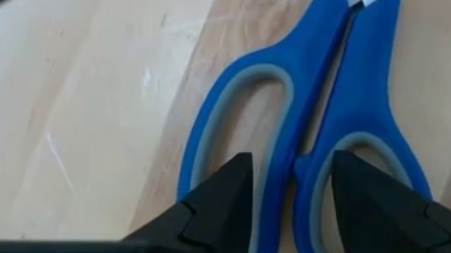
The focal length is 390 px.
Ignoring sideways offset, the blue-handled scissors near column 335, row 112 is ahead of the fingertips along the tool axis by 1.3 centimeters.
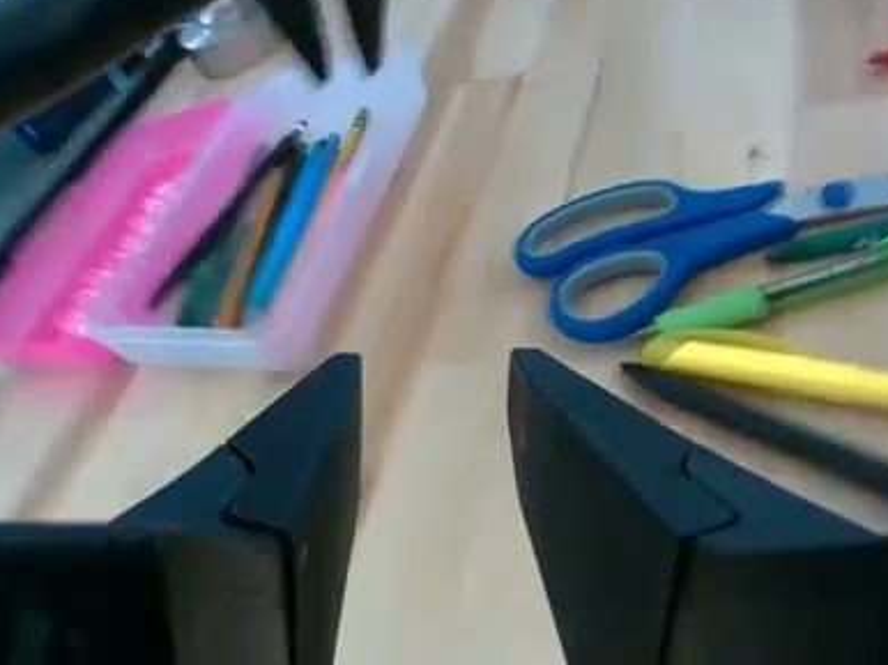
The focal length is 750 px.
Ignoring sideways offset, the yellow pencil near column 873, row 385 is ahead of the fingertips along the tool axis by 8.8 centimeters.
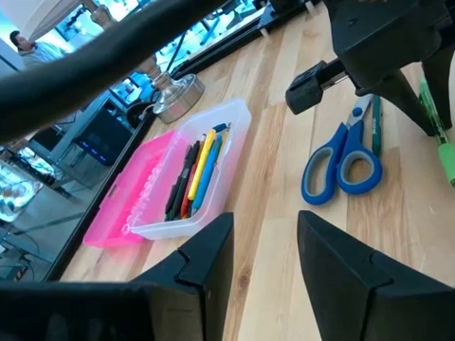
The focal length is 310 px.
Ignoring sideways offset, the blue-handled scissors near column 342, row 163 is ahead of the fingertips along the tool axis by 17.6 centimeters.
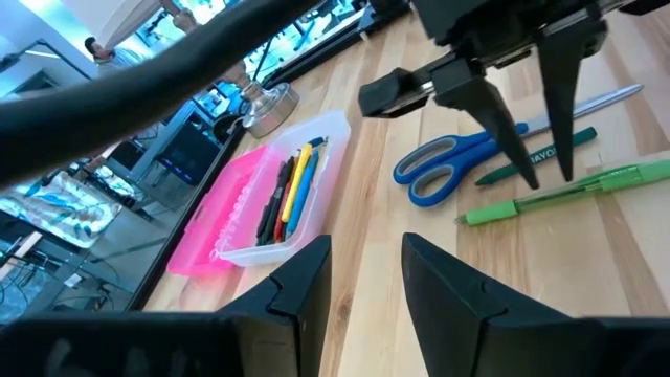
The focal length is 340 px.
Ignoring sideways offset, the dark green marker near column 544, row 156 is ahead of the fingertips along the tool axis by 15.2 centimeters.
